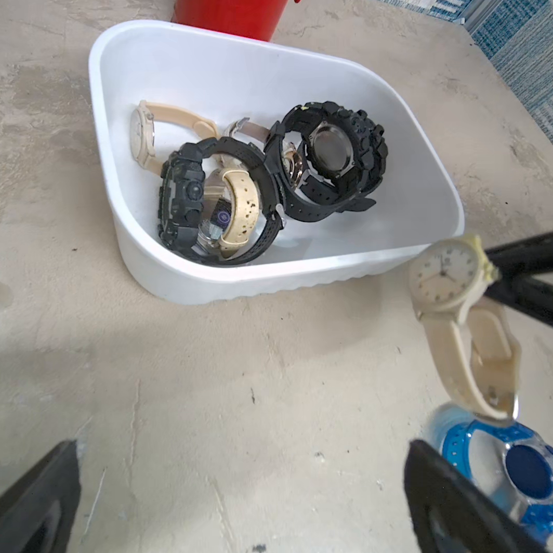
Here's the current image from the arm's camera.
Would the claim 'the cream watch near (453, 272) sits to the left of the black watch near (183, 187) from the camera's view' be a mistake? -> Yes
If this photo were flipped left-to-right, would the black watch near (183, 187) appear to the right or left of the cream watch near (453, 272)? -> Right
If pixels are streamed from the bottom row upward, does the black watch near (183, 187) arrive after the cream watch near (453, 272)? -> Yes
